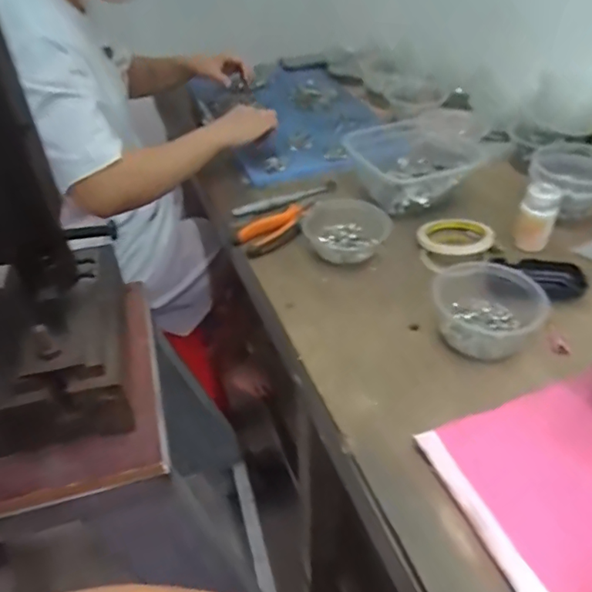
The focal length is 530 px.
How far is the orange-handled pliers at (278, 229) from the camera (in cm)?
74.6
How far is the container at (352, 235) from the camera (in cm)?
72.6
